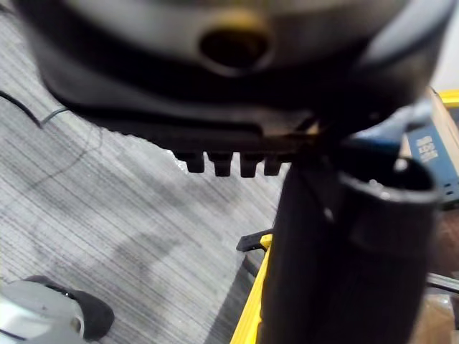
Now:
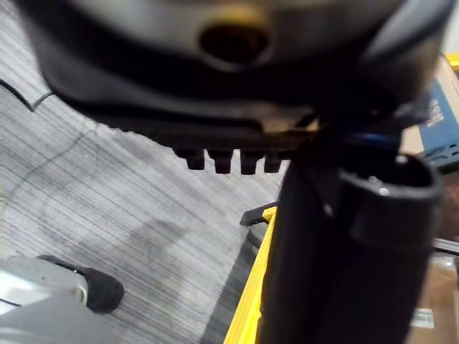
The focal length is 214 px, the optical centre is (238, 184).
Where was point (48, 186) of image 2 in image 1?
[48, 204]
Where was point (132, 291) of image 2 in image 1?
[122, 318]
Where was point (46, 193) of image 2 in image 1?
[45, 211]
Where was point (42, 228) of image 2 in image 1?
[37, 247]
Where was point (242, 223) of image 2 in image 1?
[238, 248]
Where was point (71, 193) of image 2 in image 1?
[70, 212]
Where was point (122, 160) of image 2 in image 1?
[123, 180]
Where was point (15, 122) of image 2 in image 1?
[22, 139]
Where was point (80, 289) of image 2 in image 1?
[77, 320]
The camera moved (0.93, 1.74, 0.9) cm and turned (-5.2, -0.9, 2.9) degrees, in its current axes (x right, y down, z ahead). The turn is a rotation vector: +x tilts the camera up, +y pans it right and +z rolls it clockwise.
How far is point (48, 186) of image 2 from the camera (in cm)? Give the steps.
In image 1: (48, 204)
Lens distortion: small
Corrected for the turn = (48, 204) rotated by (5.2, 0.9, -2.9) degrees = (56, 194)
Disparity in x = 56 − 48 = 8 px, too small to triangulate
Estimated depth ≈ 49.7 cm
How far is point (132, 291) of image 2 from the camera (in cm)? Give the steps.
In image 1: (122, 318)
Lens distortion: small
Corrected for the turn = (122, 318) rotated by (5.2, 0.9, -2.9) degrees = (138, 297)
Disparity in x = 138 − 132 = 6 px, too small to triangulate
Estimated depth ≈ 54.0 cm
